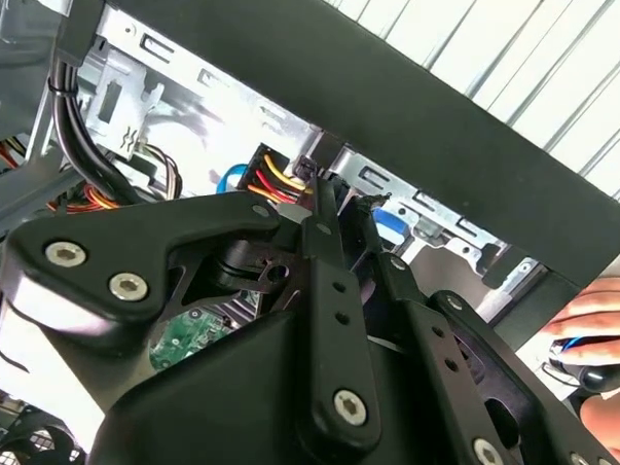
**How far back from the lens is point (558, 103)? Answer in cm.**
30.8

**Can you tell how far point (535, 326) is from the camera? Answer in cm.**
18.3

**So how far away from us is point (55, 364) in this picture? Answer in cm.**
6.6

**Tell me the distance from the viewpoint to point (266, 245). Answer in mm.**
107

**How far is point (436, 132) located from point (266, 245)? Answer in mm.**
80

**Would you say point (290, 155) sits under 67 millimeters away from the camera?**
No

